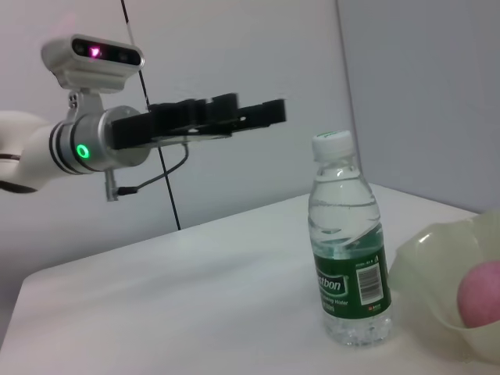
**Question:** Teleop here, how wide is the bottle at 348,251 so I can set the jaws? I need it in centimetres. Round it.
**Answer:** Side to side, the width of the bottle at 348,251 is about 6 cm.

